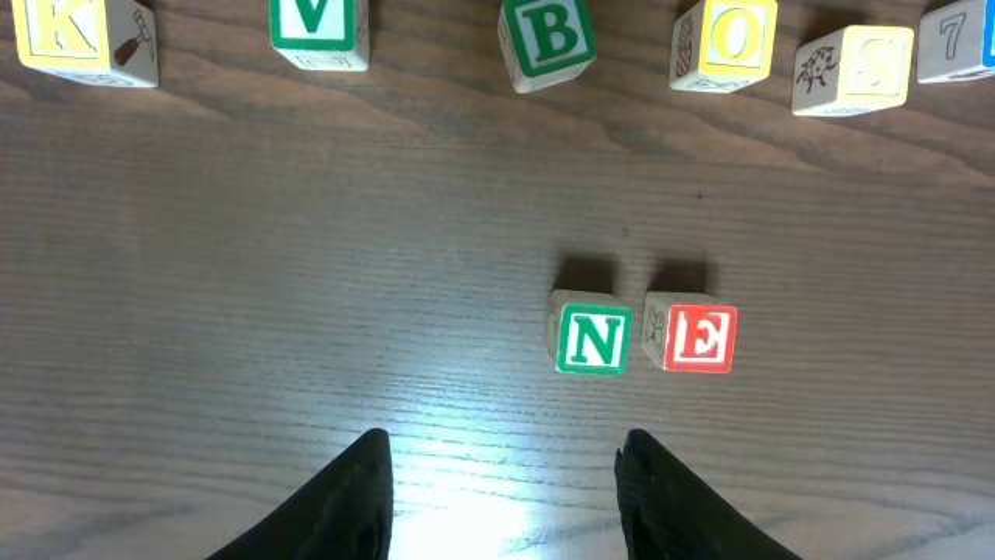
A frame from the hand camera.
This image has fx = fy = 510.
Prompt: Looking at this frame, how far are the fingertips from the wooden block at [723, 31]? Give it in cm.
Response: approximately 18.5 centimeters

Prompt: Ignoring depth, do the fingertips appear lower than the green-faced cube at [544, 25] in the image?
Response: yes

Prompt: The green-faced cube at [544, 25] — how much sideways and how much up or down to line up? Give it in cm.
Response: right 1.7 centimeters and up 7.5 centimeters

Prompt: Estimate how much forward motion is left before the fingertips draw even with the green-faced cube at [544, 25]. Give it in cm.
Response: approximately 14.1 centimeters

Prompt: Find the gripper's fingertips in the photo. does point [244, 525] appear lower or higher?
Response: lower

